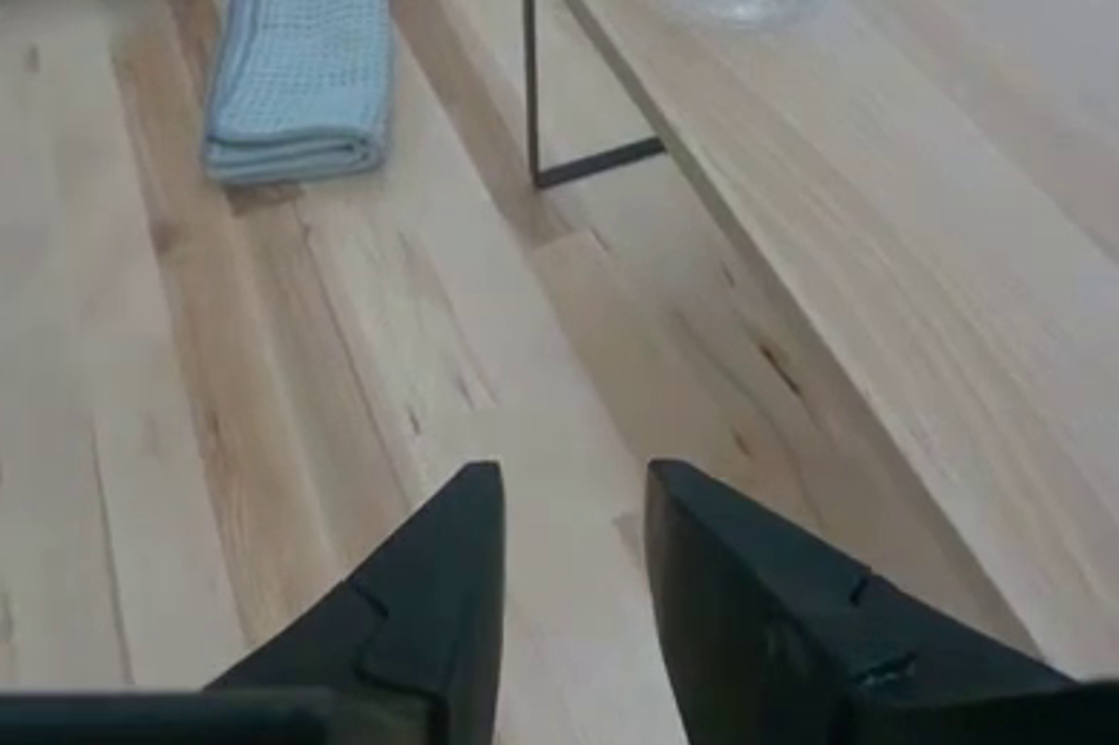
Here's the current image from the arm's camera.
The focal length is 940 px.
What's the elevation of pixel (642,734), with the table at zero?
0 cm
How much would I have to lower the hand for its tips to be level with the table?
26 cm
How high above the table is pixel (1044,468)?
15 cm
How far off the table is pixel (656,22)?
15 cm
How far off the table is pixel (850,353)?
15 cm
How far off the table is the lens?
36 cm
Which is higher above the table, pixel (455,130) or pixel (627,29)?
Pixel (627,29)
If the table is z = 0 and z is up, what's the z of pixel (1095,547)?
15 cm
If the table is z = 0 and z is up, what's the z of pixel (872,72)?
15 cm
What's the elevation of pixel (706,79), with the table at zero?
15 cm
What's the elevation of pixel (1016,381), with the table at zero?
15 cm
